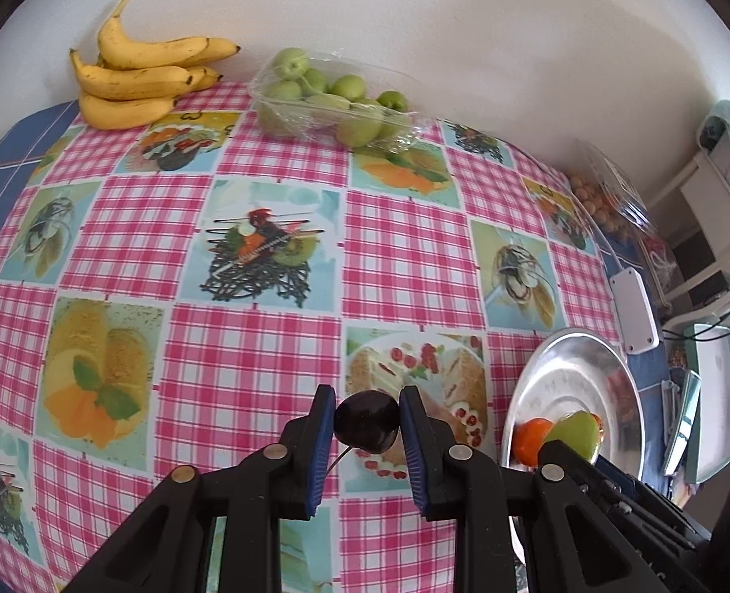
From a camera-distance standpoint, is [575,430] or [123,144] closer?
[575,430]

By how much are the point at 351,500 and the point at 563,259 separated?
342 mm

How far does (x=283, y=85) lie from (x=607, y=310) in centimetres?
47.4

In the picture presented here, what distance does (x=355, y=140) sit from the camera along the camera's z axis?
0.277 meters

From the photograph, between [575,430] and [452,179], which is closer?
[575,430]

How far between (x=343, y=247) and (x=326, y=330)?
7.1cm

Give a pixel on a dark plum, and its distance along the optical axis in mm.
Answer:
(366, 422), 110 mm

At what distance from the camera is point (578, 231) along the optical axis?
0.352 metres

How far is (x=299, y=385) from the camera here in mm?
187

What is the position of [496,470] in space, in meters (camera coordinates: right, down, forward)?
(0.035, 0.045, 0.066)

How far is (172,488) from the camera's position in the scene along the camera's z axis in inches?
2.20

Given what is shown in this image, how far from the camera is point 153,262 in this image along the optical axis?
0.192 metres

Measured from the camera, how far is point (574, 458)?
0.359 ft

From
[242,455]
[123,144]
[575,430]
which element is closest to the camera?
[575,430]

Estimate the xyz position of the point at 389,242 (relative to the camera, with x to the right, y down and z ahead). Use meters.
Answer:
(0.020, -0.045, 0.252)

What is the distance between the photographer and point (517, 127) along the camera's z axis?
0.382 metres

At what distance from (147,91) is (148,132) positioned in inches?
1.98

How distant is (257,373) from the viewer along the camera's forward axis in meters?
0.183
